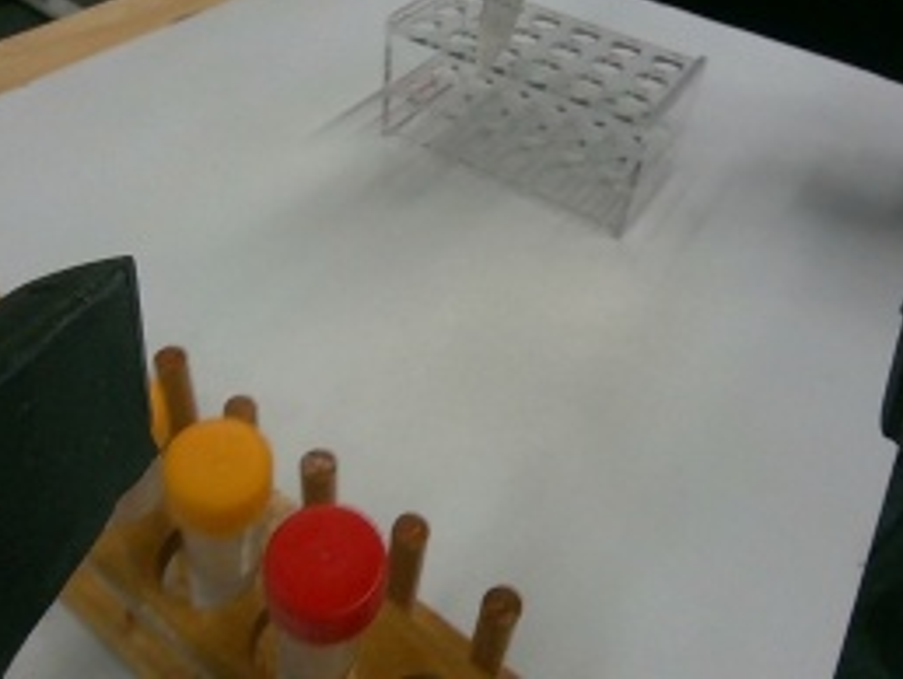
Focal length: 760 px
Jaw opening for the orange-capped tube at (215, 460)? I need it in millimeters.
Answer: Probably around 18mm.
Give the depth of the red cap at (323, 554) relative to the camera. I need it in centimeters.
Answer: The depth is 12.6cm.
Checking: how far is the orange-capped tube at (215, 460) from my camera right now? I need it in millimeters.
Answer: Depth: 146mm.
